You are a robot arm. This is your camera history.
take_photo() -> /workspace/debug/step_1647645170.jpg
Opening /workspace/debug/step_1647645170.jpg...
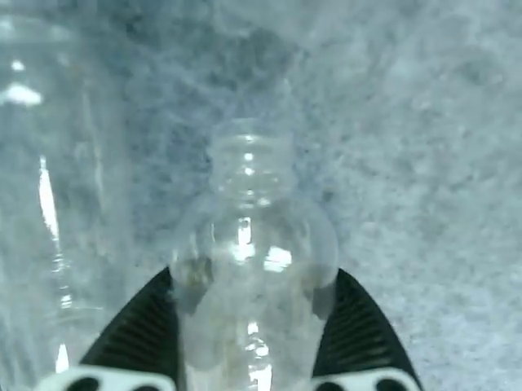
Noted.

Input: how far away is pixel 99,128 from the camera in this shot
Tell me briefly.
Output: Maybe 106 millimetres.
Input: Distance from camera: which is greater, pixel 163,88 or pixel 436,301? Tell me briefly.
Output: Pixel 436,301.
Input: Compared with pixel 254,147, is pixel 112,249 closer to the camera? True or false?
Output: false
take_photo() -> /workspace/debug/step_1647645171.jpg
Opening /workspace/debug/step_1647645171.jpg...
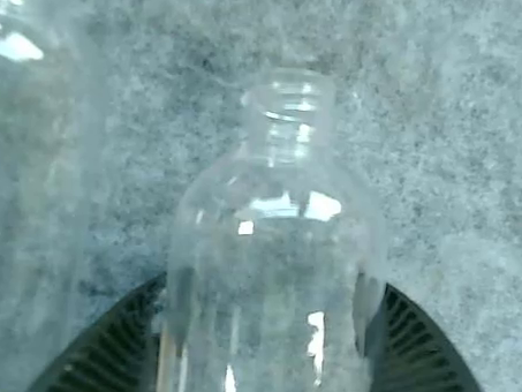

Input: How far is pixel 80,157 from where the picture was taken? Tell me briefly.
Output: Looks like 123 millimetres.
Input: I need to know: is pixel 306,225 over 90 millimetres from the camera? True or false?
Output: true
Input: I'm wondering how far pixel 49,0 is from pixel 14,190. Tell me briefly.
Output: roughly 45 millimetres
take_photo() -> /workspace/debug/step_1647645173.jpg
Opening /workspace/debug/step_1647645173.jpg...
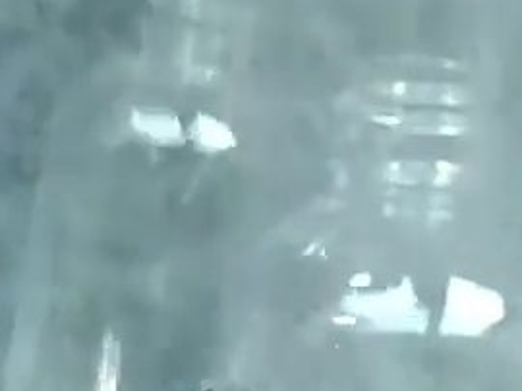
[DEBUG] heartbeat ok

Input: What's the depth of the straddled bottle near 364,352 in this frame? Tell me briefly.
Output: The straddled bottle near 364,352 sits about 177 millimetres away.
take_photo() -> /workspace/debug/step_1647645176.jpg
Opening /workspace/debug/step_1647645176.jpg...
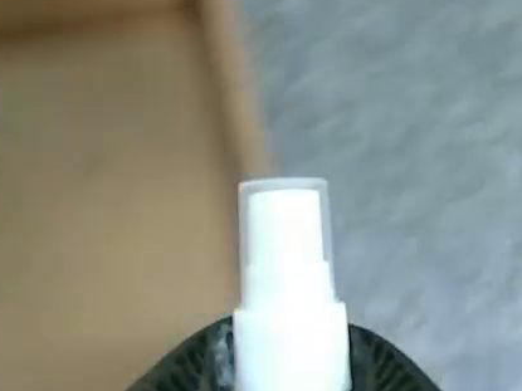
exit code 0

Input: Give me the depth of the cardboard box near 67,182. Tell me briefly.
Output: Roughly 230 millimetres.
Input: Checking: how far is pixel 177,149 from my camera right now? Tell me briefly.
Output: That's 224 millimetres.
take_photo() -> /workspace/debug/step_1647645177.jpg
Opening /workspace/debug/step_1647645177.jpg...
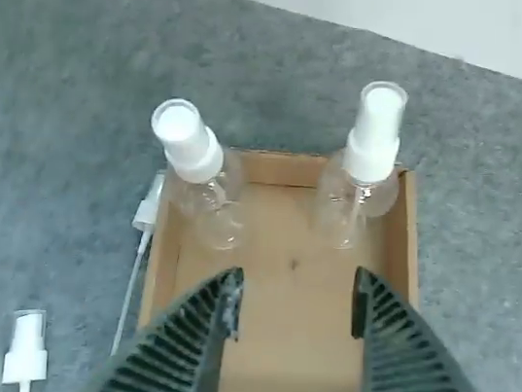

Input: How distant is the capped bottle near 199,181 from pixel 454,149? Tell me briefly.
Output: It's about 206 millimetres.
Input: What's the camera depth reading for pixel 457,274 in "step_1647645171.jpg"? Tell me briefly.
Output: Somewhere near 142 millimetres.
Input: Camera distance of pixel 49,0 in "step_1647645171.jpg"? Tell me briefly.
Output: Looks like 122 millimetres.
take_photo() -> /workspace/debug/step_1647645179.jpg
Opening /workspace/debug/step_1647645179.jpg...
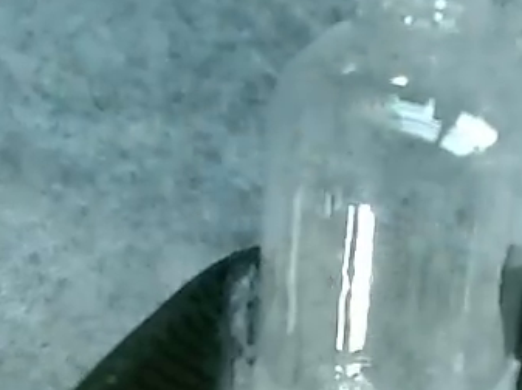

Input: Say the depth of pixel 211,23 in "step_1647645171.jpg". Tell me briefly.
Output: The camera is 130 millimetres from pixel 211,23 in "step_1647645171.jpg".
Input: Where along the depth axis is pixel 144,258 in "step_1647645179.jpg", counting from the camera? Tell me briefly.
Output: The depth is 134 millimetres.
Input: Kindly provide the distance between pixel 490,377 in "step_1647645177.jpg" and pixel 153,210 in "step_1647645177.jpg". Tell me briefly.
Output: 238 millimetres or so.
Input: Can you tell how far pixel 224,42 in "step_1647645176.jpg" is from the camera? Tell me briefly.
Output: Roughly 221 millimetres.
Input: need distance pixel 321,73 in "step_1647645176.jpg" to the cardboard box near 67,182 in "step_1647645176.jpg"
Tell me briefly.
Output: Looks like 107 millimetres.
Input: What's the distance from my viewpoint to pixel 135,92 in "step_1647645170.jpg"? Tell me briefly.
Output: 100 millimetres.
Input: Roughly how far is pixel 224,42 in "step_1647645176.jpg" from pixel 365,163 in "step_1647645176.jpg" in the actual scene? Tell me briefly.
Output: It's about 70 millimetres.
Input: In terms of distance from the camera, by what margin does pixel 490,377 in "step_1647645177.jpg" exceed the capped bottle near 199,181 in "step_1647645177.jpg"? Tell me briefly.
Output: By about 61 millimetres.
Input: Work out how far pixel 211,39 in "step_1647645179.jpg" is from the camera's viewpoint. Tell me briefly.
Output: 117 millimetres from the camera.
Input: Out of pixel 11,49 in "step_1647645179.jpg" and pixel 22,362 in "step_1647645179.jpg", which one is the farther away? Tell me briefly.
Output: It would be pixel 22,362 in "step_1647645179.jpg".
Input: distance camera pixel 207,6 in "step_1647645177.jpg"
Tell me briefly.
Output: It's 368 millimetres away.
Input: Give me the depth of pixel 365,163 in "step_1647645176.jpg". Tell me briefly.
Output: Roughly 216 millimetres from the viewpoint.
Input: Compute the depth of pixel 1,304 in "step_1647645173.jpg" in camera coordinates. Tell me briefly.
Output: The camera is 174 millimetres from pixel 1,304 in "step_1647645173.jpg".
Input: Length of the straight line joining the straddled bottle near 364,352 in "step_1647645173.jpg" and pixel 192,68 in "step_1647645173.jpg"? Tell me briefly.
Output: About 67 millimetres, straight-line.
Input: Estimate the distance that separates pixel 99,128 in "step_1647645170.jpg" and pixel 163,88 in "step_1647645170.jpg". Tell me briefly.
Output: ~24 millimetres
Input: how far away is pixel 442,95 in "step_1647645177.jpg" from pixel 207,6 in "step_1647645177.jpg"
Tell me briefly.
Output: Roughly 203 millimetres in a straight line.
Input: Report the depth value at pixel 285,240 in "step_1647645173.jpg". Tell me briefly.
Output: About 176 millimetres from the camera.
